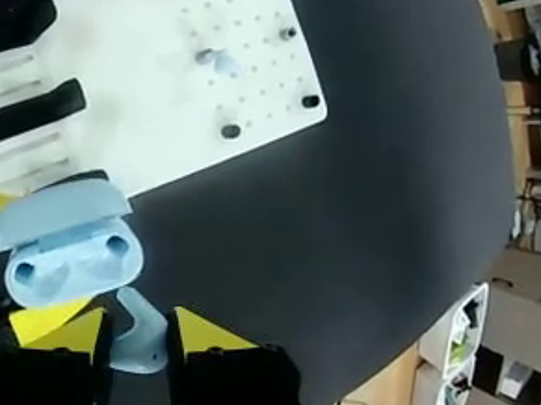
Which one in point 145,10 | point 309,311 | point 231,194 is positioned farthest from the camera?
point 309,311

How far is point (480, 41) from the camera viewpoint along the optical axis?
493 mm

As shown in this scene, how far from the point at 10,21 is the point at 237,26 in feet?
0.565

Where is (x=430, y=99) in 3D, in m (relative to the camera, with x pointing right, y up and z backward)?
(0.196, 0.114, -0.430)

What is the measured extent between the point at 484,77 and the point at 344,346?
0.413m

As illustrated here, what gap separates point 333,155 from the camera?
0.361 meters

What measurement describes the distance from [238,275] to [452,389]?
1.746m

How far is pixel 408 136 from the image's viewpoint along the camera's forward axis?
413mm

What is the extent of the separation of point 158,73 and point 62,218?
0.624ft

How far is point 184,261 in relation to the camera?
0.303 meters

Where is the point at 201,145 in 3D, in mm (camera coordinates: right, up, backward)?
(-51, 42, -289)

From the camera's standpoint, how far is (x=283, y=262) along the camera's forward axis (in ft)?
1.150

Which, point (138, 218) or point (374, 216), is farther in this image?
point (374, 216)

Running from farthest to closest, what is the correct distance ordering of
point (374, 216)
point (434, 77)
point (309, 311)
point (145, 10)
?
point (434, 77)
point (374, 216)
point (309, 311)
point (145, 10)

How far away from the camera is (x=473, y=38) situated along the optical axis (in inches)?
18.88

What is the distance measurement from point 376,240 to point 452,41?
0.279 meters

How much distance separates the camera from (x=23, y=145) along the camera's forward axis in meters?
0.223

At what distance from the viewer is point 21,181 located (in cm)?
22.6

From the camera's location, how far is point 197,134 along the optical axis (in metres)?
0.286

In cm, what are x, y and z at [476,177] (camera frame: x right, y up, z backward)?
(29.9, 2.8, -50.4)

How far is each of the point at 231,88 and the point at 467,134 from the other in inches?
13.94

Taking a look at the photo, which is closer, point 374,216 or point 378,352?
point 374,216

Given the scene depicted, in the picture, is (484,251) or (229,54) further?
(484,251)
